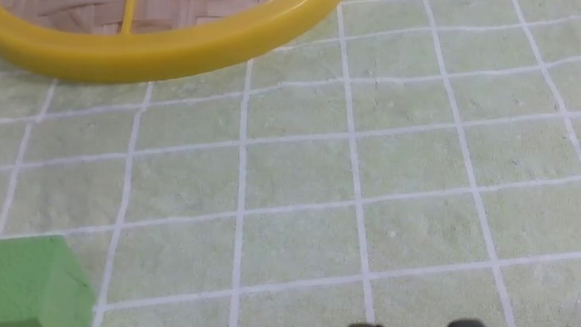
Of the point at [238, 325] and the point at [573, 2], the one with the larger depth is the point at [573, 2].
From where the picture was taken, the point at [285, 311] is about 27 centimeters away.
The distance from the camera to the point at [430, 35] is 39 centimeters.
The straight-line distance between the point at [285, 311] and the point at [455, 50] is 18 centimeters.
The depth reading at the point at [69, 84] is 39 centimeters.
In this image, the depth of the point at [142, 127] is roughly 36 centimeters.
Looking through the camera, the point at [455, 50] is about 37 centimeters away.
